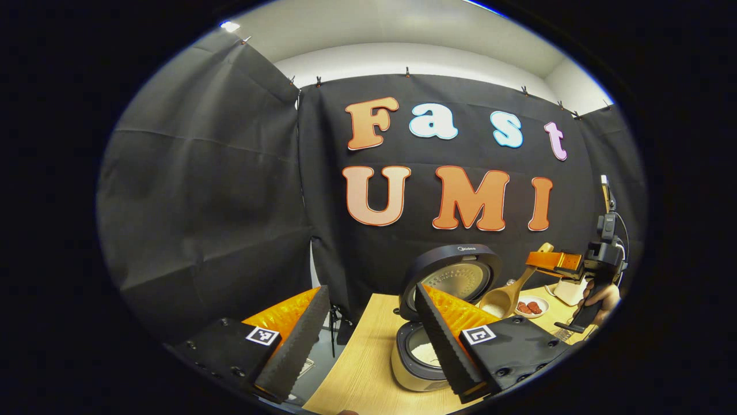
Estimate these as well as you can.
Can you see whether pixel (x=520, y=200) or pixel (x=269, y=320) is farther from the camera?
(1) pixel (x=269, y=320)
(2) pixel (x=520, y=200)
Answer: (2) pixel (x=520, y=200)
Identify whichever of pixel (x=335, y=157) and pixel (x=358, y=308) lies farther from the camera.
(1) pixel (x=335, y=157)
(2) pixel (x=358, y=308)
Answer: (2) pixel (x=358, y=308)
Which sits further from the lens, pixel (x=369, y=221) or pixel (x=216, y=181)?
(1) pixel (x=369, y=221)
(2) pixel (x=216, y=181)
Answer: (1) pixel (x=369, y=221)
